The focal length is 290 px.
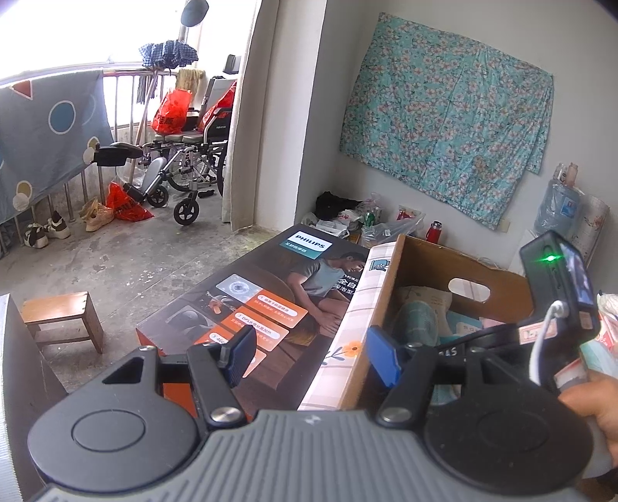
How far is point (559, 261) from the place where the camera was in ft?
0.457

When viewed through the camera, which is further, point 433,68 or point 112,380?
point 433,68

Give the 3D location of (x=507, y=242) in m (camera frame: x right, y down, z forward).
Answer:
(1.365, -0.169, 1.724)

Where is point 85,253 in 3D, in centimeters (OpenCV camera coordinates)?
(-126.2, -7.0, 124.8)

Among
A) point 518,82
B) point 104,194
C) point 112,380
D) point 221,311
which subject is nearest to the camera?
point 112,380

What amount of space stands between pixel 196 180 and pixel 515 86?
2.126 metres

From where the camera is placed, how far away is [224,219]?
5.599ft

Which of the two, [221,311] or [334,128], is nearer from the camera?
[221,311]

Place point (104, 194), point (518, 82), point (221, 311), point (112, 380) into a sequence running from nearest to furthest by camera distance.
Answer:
point (112, 380) < point (221, 311) < point (518, 82) < point (104, 194)

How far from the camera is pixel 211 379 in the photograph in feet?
0.249

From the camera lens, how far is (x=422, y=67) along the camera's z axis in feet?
4.793

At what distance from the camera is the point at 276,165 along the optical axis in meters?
1.564

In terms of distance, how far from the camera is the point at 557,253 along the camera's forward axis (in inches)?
5.56

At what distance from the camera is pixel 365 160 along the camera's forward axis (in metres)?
1.886

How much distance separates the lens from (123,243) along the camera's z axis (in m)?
1.383

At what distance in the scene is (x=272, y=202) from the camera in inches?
65.94

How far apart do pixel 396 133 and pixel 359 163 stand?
342 millimetres

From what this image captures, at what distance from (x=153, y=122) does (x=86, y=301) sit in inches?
53.42

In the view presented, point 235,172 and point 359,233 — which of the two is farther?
point 359,233

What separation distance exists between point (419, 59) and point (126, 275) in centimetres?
210.3

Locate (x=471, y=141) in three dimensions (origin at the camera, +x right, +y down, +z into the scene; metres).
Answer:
(1.009, -0.804, 1.552)

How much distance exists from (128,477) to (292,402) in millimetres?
362

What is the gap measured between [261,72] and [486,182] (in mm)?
1530
